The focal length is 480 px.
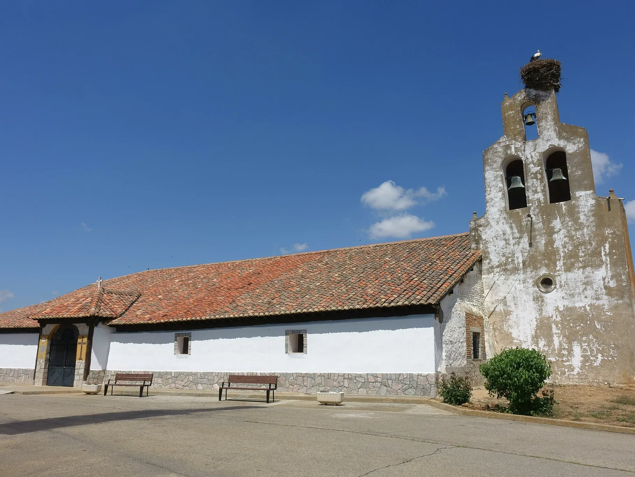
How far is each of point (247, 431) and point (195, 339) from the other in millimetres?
11321

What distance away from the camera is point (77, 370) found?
805 inches

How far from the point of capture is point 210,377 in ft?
61.6

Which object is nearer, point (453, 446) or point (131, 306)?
point (453, 446)

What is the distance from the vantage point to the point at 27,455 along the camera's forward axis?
6.74 m

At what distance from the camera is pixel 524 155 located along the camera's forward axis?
18.5 metres

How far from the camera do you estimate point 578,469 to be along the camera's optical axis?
20.1 feet

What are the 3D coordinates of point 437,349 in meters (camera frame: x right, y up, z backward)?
(3.76, -3.48, -15.18)

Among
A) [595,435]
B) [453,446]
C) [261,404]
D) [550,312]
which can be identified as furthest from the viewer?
[550,312]

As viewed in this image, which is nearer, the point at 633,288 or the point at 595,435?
the point at 595,435

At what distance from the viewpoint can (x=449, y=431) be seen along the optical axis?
8.85m

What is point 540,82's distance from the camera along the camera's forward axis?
18.4m

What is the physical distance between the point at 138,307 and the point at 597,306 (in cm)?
1862

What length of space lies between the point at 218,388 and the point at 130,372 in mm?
4815

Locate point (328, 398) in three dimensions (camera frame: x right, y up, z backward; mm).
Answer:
(296, -4501, -13563)

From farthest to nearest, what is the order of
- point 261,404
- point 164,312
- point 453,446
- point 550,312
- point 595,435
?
point 164,312 > point 550,312 > point 261,404 > point 595,435 > point 453,446

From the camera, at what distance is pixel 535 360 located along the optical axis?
1148 cm

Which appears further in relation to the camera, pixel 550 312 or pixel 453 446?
pixel 550 312

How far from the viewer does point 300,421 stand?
10088 mm

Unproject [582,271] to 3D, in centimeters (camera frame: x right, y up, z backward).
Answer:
(912, -113, -1674)

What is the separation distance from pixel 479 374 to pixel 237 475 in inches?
552

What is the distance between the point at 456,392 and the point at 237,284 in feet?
39.0

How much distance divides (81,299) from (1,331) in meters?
5.10
